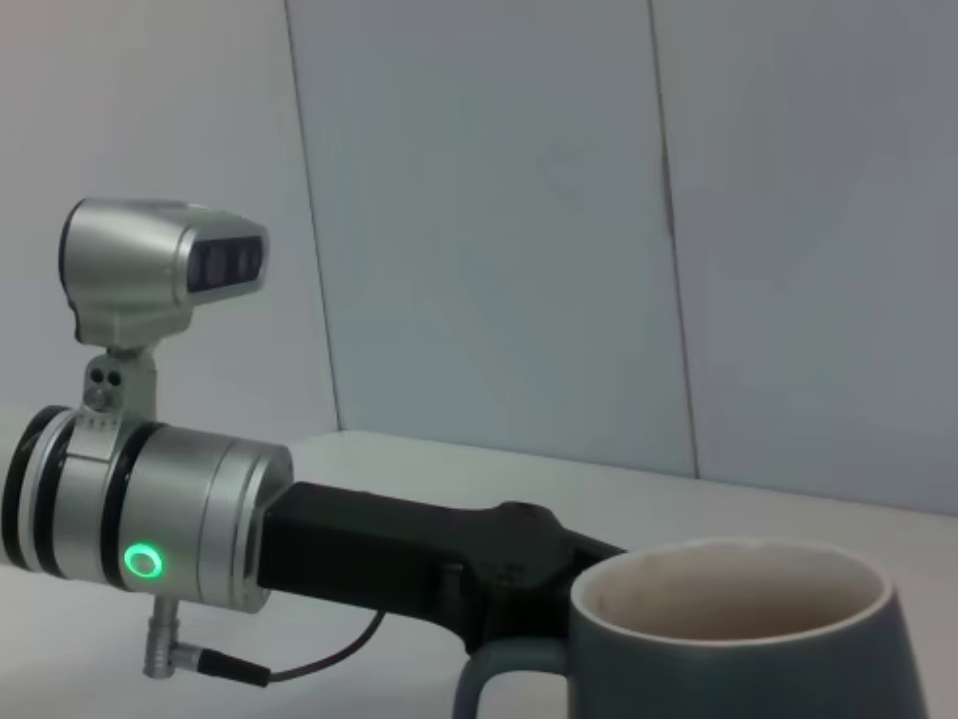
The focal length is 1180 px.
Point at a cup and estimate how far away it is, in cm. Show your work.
Location: (748, 696)
Opposite edges: (458, 690), (920, 690)
Apparent span = 920 - 458 = 462 px
Actual span ≈ 11.7 cm
Depth = focal length · actual span / apparent span = 1180 · 11.7 / 462 = 29.9 cm
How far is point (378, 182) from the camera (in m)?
0.936
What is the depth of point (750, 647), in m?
0.277
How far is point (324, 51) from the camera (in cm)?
95.5
